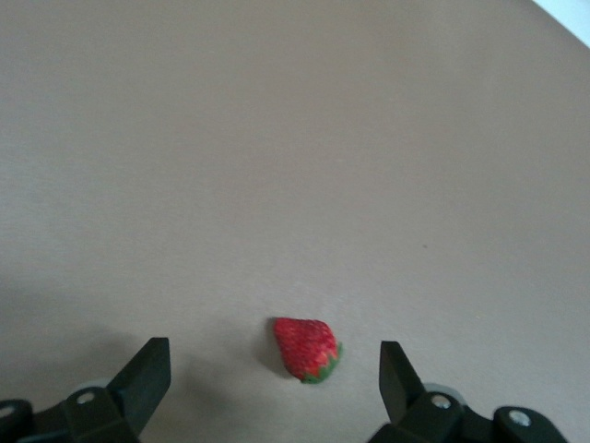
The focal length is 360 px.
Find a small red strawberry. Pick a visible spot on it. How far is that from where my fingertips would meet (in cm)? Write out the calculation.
Where the fingertips would meet: pixel (275, 360), depth ≈ 16.4 cm
Small red strawberry: pixel (310, 350), depth ≈ 17.5 cm
Ahead = object depth − fingertip depth = 17.5 − 16.4 = 1.1 cm
Right of the fingertips ≈ 1.6 cm
Down from the fingertips ≈ -0.1 cm
Distance = √(ahead² + right² + down²) = √(1.1² + 1.6² + (-0.1)²) = 1.9 cm
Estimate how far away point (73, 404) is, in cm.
10.1
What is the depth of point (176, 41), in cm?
21.1
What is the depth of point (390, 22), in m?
0.28
